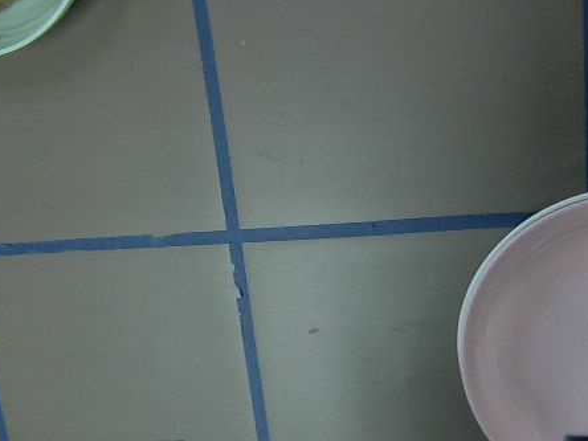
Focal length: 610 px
For the log: distance between the spot at pixel (325, 94) and the spot at pixel (160, 0) in cm? Return JSON.
=> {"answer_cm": 13.0}
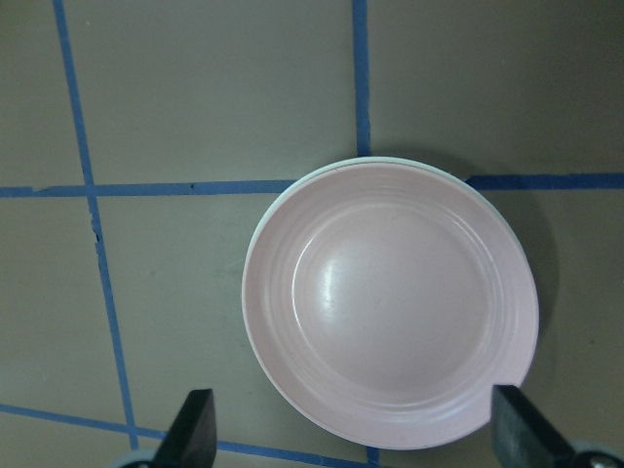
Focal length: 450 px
For the log: distance between the spot at pixel (53, 30) and the spot at pixel (575, 331) in cm? Return JSON.
=> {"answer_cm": 46.3}
